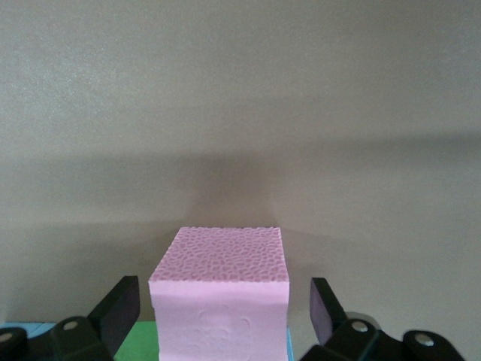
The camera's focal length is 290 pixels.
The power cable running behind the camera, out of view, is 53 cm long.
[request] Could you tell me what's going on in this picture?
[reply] A pink block with a bumpy textured face sits between two black gripper fingers near the bottom of the view. Bits of green and blue peek out around it, and the rest of the scene is a plain greyish surface with soft shadows.
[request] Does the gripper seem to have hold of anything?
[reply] No clear contact visible
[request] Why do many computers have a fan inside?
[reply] A fan moves air through the computer to keep its parts from overheating.
[request] Along the direction of approach, how far does the green block near (142, 342) lie ahead of the tips (millimetres)?
[reply] 8mm
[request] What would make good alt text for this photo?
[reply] A textured pink block between black gripper fingers against a plain grey surface.
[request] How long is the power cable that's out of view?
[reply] 53 cm
[request] Camera view: the green block near (142, 342) left or right of the gripper?
[reply] left
